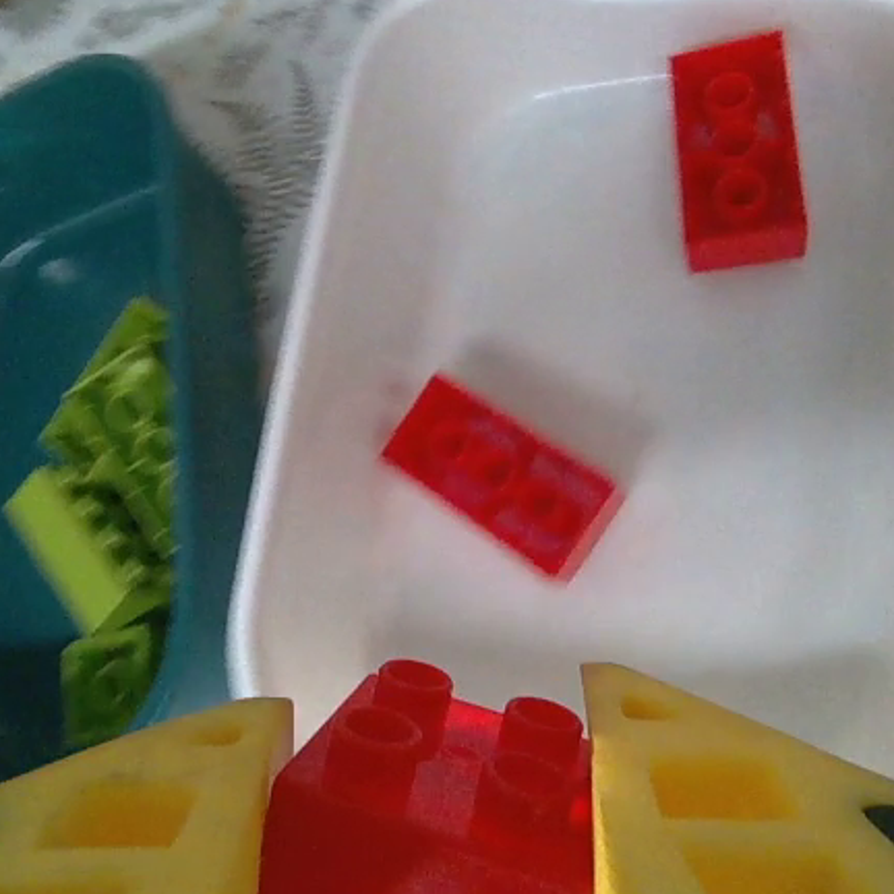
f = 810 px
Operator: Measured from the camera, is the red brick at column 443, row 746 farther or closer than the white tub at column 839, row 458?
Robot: closer
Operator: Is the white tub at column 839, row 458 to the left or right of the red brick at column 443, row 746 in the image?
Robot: right
